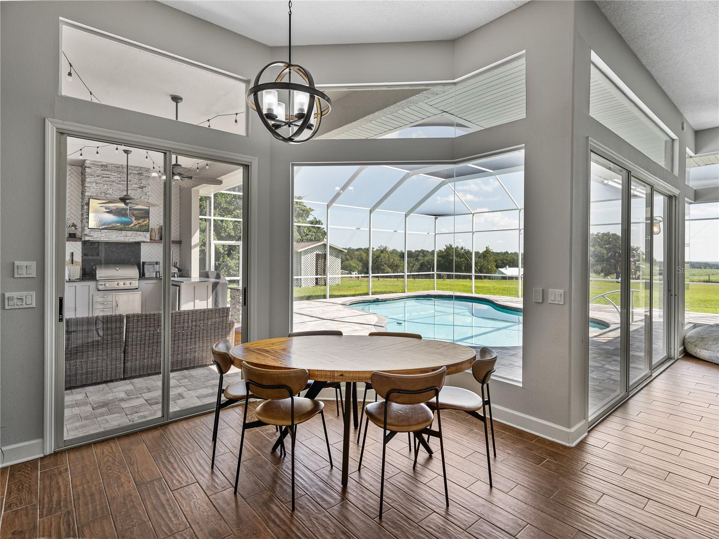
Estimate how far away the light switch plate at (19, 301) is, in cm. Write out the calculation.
Opposite edges: (4, 301), (35, 299)
True size ≈ 21.3 cm
Apparent size = √((35 − 4)² + (301 − 299)²) = 31 px
Focal length ≈ 380 px
Depth = focal length × true size / apparent size = 380 × 21.3 / 31 = 261.1 cm
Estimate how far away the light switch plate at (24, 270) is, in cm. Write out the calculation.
Opposite edges: (13, 269), (35, 269)
True size ≈ 15.2 cm
Apparent size = 35 − 13 = 22 px
Depth = focal length × true size / apparent size = 380 × 15.2 / 22 = 262.5 cm
